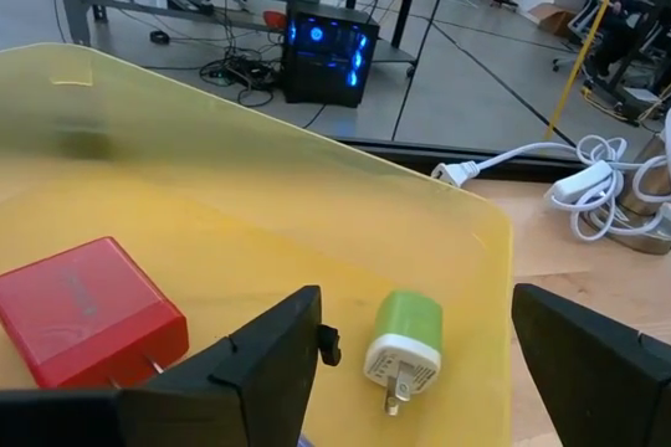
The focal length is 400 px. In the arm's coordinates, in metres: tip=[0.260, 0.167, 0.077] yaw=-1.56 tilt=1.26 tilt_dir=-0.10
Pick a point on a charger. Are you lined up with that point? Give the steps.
Charger: at (404, 353)
Going straight down, the gripper lands at: (335, 435)
Offset right in the image ~ 0.019 m
Offset up in the image ~ 0.022 m
Image right, in the arm's axes = (cos(yaw), sin(yaw)) = (cos(-1.56), sin(-1.56)) = (0.011, -1.000)
Image up, in the arm's axes = (-sin(yaw), cos(yaw)) = (1.000, 0.011)
Move = offset right * image right + offset up * image up = 0.019 * (0.011, -1.000) + 0.022 * (1.000, 0.011) = (0.022, -0.019) m
Target = tip + move = (0.260, 0.167) + (0.022, -0.019) = (0.282, 0.148) m
Length of the move = sqrt(0.022**2 + (-0.019)**2) = 0.029 m
Lined up (within 0.02 m)? 0.029 >= 0.02, so no
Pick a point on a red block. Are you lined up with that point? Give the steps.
Red block: at (92, 322)
Going straight down, the gripper lands at: (335, 435)
Offset right in the image ~ -0.094 m
Offset up in the image ~ 0.014 m
Image right, in the arm's axes = (cos(yaw), sin(yaw)) = (cos(-1.56), sin(-1.56)) = (0.011, -1.000)
Image up, in the arm's axes = (-sin(yaw), cos(yaw)) = (1.000, 0.011)
Move = offset right * image right + offset up * image up = -0.094 * (0.011, -1.000) + 0.014 * (1.000, 0.011) = (0.013, 0.094) m
Target = tip + move = (0.260, 0.167) + (0.013, 0.094) = (0.273, 0.261) m
Length of the move = sqrt(0.013**2 + 0.094**2) = 0.095 m
Lined up (within 0.02 m)? 0.095 >= 0.02, so no
